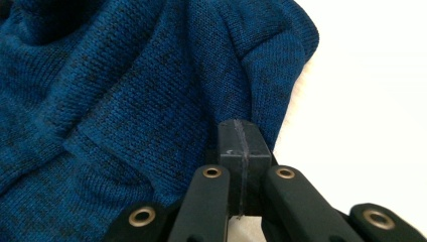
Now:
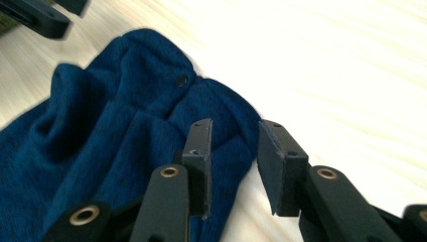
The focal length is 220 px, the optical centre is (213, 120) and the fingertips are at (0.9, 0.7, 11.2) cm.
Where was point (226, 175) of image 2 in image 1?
[280, 73]
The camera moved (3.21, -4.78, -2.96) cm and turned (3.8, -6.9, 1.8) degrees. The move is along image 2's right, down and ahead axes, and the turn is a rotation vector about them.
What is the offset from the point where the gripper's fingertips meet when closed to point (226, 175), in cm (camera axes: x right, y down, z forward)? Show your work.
In image 1: (280, 73)
Lens distortion: small
With the camera's turn undone = (280, 73) rotated by (-3.8, 6.9, -1.8) degrees = (308, 84)
Disparity in y = 84 - 175 = -91 px
Pixels from centre = 84 - 120 = -36 px
Depth = (focal length · move down - pixels from centre · move ahead) / disparity = (220 · (-4.78) - (-36) · (-2.96)) / (-91) = (-1051.6 - 106.56) / (-91) = -1158.16 / (-91) = 12.7 cm
Right of the camera = (x - centre x) · depth / focal length = (226 - 213) · 12.7 / 220 = 0.8 cm
Down from the camera = (y - centre y) · depth / focal length = (175 - 120) · 12.7 / 220 = 3.2 cm
From the fingertips = (right, down, depth) - fingertips = (0.8, 3.2, 12.7) - (0.9, 0.7, 11.2) = (-0.1, 2.5, 1.5) cm
Would the fingertips close on that exact spot? no
